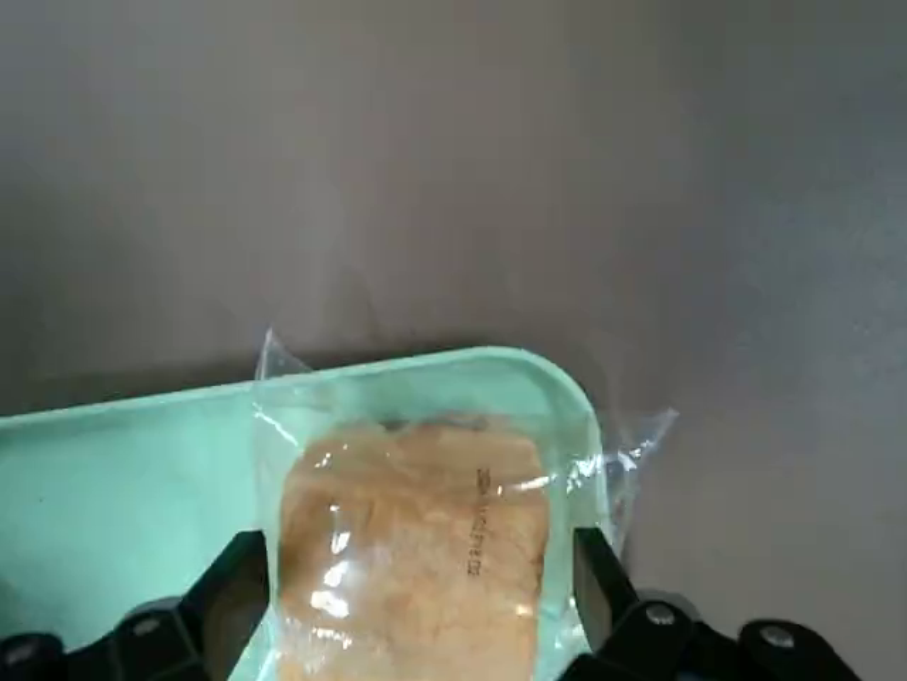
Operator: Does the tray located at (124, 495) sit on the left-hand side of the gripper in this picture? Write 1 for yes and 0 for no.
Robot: 1
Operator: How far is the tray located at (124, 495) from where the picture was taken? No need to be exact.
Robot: From where the picture was taken, the tray located at (124, 495) is about 8in away.
